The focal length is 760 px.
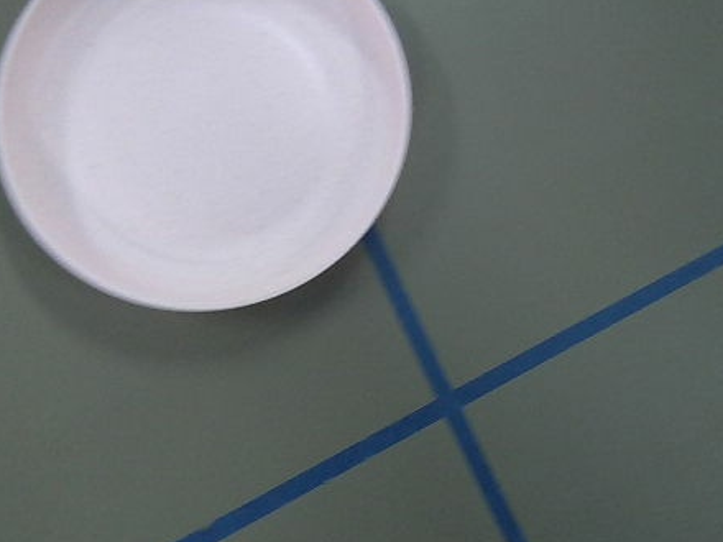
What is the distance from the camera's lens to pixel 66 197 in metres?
0.385

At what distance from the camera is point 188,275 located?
387 mm

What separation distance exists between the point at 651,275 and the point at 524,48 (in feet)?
0.482

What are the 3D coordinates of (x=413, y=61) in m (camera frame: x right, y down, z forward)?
(0.029, -0.117, 0.425)

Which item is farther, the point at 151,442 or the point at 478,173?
the point at 478,173

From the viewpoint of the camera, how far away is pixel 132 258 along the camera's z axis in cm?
38.7

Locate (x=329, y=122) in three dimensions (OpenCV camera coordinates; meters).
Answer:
(-0.017, -0.080, 0.412)

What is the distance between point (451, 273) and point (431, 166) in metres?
0.060

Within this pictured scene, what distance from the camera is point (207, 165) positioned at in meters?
0.401

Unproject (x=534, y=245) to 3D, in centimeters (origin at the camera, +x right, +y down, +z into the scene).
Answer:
(9.6, -1.4, 41.8)

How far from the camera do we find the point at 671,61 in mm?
441

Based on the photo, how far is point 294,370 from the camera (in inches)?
15.62

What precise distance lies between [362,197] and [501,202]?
0.256 feet

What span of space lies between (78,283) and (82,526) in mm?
120

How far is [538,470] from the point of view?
0.402 meters

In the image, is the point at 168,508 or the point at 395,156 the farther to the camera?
the point at 395,156

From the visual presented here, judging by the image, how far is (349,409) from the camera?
39.7 centimetres

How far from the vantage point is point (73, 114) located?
0.393 m

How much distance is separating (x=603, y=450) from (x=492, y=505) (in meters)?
0.068

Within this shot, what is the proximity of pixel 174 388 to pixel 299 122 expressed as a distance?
0.505 ft
